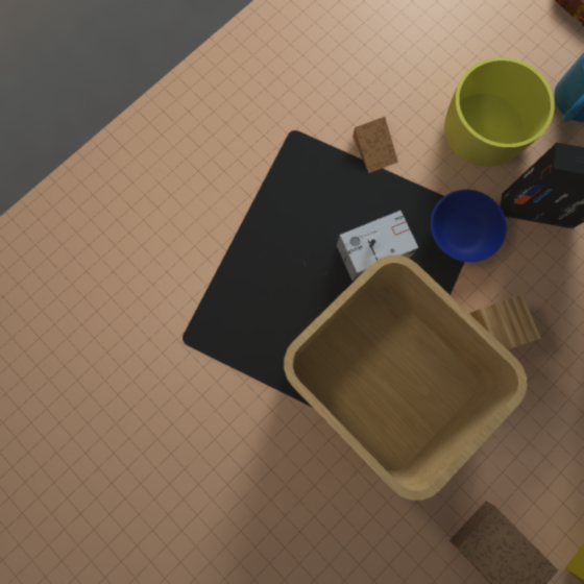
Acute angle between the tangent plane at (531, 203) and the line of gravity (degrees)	0°
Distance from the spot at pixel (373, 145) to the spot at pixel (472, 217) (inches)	6.2 inches
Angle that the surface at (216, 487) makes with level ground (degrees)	0°
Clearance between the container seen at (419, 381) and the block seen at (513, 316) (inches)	0.6 inches
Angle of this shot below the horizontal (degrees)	79°
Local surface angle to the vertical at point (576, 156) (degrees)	90°
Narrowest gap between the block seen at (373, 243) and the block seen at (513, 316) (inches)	3.9 inches
